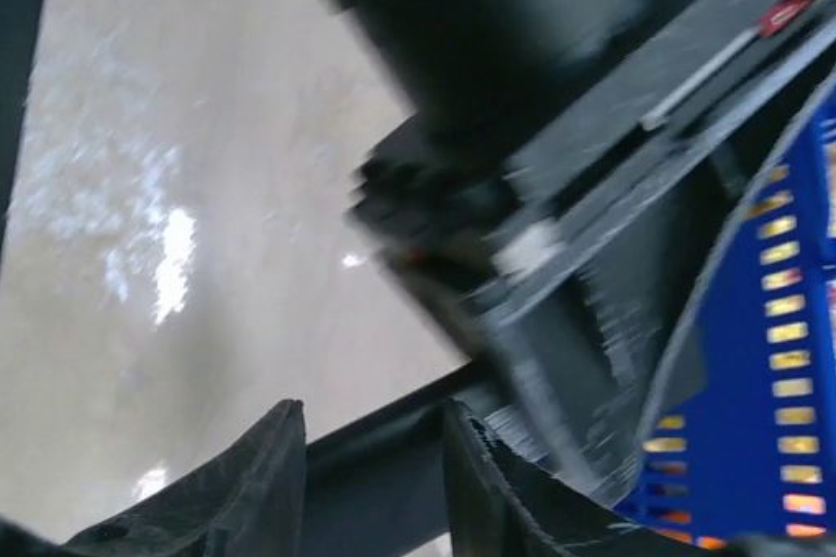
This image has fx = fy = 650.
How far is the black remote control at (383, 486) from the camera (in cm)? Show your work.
Actual size ~ 3.5 cm
Opposite edges: (351, 422), (414, 548)
Size in pixels = sqrt((414 - 351)**2 + (548 - 422)**2) = 141 px
Distance = focal length * actual size / size in pixels = 650 * 3.5 / 141 = 16.1 cm
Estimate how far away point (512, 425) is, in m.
0.16
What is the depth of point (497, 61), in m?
0.11
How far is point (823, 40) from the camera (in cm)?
12.1
